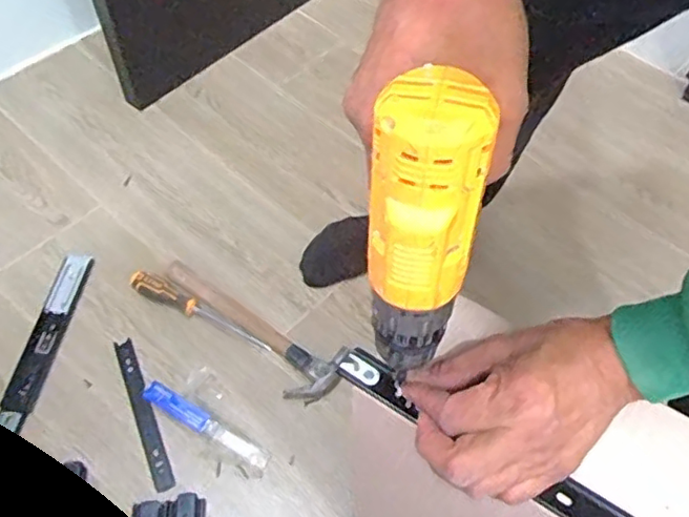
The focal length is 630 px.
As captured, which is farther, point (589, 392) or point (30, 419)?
point (30, 419)

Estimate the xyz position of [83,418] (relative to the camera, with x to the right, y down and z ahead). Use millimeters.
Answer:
(-345, 212, 830)

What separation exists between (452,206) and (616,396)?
7.83 inches

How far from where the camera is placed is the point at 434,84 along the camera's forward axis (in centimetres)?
25.8

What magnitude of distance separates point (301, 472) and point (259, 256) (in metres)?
0.345

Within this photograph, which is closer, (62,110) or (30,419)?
(30,419)

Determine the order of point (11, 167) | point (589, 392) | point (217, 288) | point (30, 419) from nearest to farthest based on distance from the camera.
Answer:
1. point (589, 392)
2. point (30, 419)
3. point (217, 288)
4. point (11, 167)

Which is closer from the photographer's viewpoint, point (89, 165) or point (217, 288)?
point (217, 288)

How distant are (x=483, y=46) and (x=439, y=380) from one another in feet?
0.687

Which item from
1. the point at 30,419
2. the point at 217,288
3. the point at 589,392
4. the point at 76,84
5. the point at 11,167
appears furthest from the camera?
the point at 76,84

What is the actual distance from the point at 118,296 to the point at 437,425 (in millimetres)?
677

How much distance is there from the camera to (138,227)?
1008 millimetres

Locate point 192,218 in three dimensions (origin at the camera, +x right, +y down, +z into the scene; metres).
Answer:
(-0.248, -0.066, 1.027)

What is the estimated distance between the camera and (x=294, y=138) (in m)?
1.114

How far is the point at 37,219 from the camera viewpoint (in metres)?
1.015

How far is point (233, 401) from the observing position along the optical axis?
2.745 ft

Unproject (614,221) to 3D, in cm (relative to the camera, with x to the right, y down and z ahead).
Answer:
(46.6, -6.4, 108.2)

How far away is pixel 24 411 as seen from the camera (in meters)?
0.826

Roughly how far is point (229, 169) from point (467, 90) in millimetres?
871

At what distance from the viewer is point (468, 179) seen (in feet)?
0.864

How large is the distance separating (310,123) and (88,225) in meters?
0.415

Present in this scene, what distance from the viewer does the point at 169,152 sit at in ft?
3.649

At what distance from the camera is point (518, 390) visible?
0.355m
